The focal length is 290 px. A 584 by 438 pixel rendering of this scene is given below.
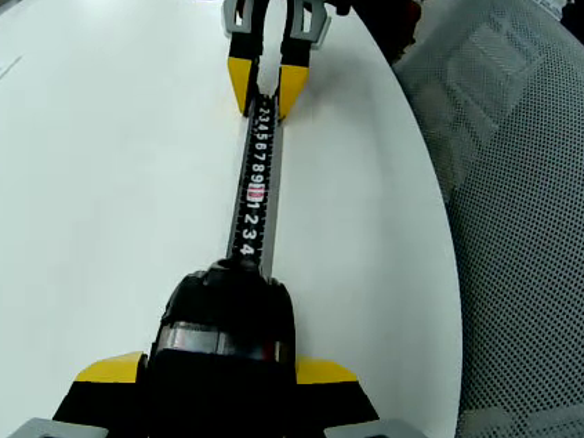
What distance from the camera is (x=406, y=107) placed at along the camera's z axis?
0.939 feet

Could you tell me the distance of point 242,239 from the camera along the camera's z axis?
17.7 cm

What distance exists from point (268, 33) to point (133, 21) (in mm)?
224

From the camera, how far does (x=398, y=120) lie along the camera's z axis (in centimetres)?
27.0

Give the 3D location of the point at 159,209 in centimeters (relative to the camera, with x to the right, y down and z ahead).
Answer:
(-8.8, -0.6, 18.2)

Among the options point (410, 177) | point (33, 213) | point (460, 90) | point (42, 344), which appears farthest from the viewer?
point (460, 90)

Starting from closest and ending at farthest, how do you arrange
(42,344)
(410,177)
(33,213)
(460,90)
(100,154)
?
(42,344) → (33,213) → (100,154) → (410,177) → (460,90)

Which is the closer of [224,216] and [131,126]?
[224,216]

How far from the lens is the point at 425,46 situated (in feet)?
0.940

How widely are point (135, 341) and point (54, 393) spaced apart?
0.220 feet

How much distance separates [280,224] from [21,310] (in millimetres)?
189

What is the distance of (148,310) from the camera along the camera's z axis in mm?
149

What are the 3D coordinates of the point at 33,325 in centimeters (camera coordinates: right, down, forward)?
(-15.9, 7.1, 12.4)

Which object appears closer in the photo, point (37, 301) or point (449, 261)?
point (37, 301)

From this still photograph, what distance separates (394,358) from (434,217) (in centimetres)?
11.2

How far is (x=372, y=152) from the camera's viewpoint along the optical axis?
23.9 cm

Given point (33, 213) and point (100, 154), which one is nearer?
point (33, 213)

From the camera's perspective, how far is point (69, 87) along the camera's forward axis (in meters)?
0.238

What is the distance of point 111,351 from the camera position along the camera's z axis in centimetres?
13.2

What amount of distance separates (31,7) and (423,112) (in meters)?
1.077

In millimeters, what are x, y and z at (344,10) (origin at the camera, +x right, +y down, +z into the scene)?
(56, -178, 208)

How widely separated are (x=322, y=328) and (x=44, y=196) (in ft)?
0.735

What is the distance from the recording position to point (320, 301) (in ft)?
0.557
